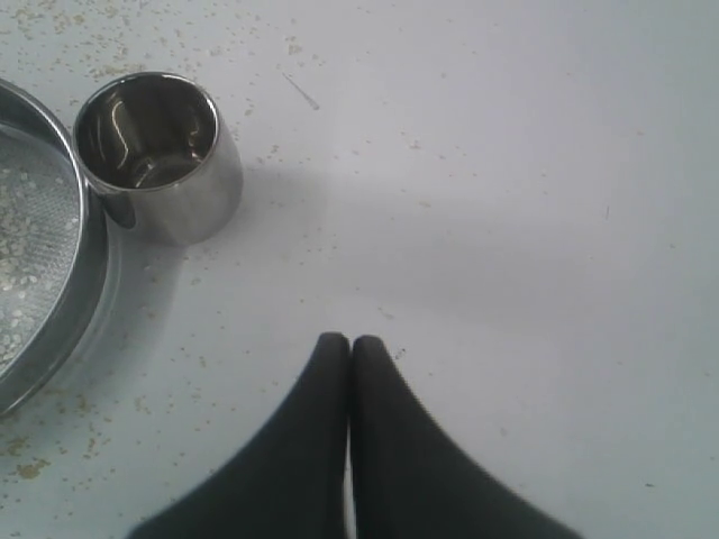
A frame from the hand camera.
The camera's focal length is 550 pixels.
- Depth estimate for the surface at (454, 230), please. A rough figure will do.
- ~345 mm
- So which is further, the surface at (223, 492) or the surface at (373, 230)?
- the surface at (373, 230)
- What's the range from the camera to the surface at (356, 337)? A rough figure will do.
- ~314 mm
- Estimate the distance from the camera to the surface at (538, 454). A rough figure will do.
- ~291 mm
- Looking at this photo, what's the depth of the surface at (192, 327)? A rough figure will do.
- ~314 mm
